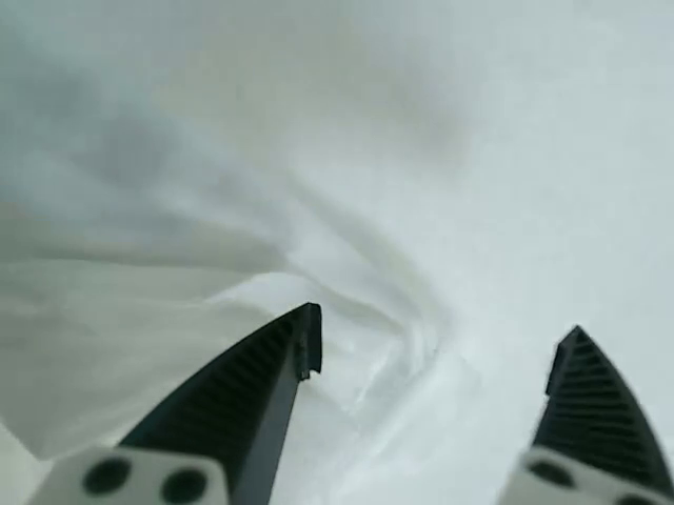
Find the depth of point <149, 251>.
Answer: 0.162 metres
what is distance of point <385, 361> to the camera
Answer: 0.180 metres
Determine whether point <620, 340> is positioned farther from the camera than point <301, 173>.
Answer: yes
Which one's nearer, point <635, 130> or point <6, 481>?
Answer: point <635, 130>
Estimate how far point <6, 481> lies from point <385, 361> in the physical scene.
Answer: 0.159 metres
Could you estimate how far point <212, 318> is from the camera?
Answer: 0.171 metres
